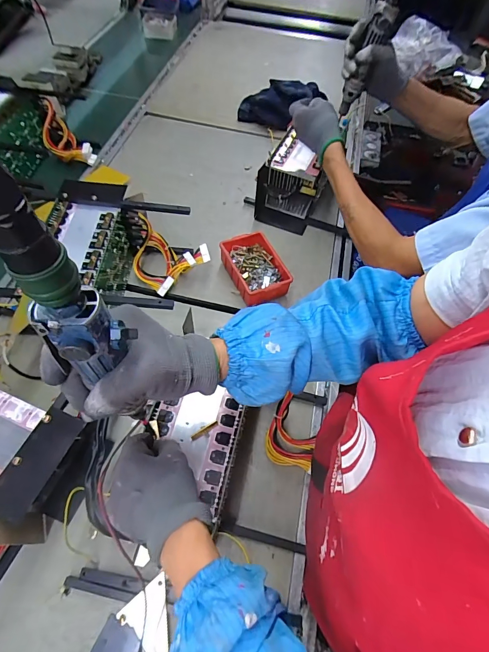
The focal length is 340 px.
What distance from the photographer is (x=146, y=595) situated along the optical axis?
434mm

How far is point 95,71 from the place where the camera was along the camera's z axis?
1250 mm

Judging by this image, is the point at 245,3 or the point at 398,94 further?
the point at 245,3

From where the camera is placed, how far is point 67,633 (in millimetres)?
426

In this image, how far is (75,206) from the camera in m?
0.640

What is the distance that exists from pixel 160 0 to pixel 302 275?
5.387ft

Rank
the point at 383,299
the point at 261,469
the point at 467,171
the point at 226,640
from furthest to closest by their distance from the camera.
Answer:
the point at 467,171, the point at 261,469, the point at 383,299, the point at 226,640

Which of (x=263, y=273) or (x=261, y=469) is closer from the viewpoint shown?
(x=261, y=469)

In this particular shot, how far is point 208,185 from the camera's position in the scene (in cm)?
87.6

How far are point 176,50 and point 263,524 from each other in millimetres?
1636

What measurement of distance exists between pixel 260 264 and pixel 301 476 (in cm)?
39.3

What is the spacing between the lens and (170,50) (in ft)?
4.517

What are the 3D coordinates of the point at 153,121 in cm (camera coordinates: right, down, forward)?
(-27.5, -61.7, 104.0)

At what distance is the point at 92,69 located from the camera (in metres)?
1.216

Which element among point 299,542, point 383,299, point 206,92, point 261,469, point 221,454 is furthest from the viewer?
point 206,92

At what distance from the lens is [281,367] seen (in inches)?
11.39

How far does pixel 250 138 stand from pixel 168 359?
945 millimetres

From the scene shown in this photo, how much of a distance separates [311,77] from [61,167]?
102.8cm

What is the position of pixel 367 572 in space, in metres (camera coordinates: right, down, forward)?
(0.073, 0.147, 0.206)

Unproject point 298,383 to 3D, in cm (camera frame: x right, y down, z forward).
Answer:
(5.0, 5.4, 32.3)

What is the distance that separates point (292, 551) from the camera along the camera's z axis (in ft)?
1.554

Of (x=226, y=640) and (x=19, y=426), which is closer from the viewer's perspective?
(x=226, y=640)

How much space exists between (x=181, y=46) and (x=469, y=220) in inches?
55.17
